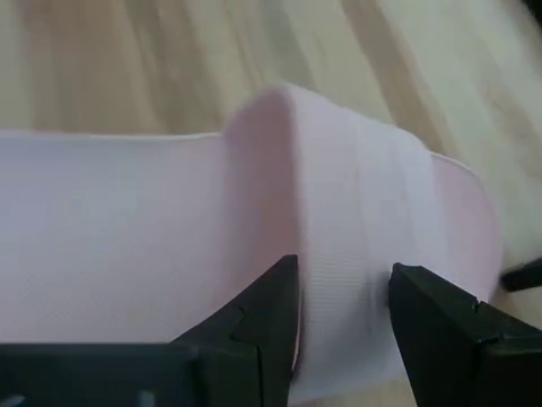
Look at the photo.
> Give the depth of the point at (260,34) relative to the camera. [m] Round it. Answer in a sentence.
The picture puts the point at (260,34) at a depth of 0.20 m.
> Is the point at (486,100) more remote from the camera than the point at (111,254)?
Yes.
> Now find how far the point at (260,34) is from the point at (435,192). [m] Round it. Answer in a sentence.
As the crow flies, the point at (435,192) to the point at (260,34) is 0.13 m.
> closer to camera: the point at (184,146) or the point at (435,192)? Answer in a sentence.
The point at (184,146) and the point at (435,192) differ in depth, and the closer of them is the point at (435,192).
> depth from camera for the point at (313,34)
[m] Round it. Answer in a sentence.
By my estimate, the point at (313,34) is 0.22 m from the camera.
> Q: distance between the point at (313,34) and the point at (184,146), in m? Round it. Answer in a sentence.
The real-world distance between the point at (313,34) and the point at (184,146) is approximately 0.12 m.
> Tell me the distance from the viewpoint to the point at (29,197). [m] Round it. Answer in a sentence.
The z-distance from the camera to the point at (29,197) is 0.14 m.
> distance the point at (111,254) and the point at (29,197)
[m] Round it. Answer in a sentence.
The direct distance between the point at (111,254) and the point at (29,197) works out to 0.03 m.
